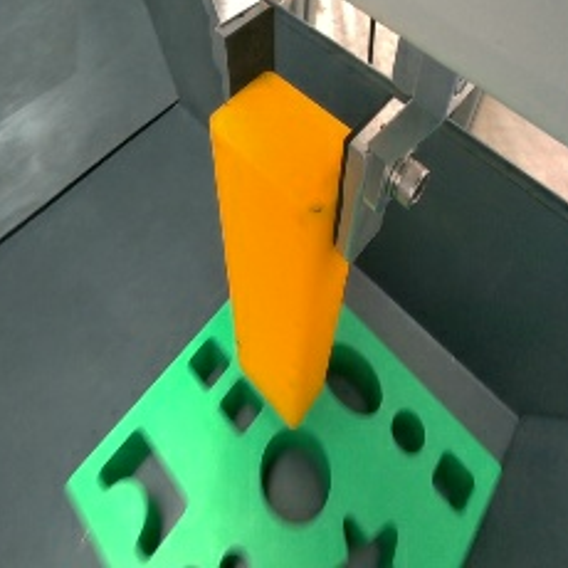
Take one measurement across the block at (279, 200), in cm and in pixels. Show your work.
Real size ~ 17.2 cm
Edges: (279, 77), (279, 413)
Apparent size = 413 - 77 = 336 px
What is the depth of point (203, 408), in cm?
30.4
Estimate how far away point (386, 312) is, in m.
0.399
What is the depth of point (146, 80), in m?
0.513
